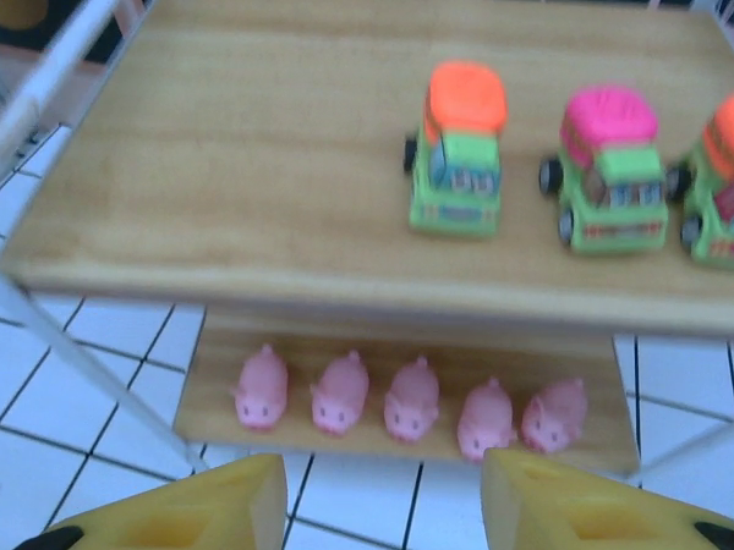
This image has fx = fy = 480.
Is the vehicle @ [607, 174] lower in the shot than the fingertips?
no

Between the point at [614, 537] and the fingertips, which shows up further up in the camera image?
the fingertips

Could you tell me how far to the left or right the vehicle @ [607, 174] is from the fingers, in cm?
right by 6.8 cm

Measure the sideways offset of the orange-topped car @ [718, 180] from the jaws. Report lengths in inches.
right by 4.3 in

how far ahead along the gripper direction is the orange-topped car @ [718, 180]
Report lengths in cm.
8.8 cm

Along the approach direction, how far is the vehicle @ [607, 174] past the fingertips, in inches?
3.0 in

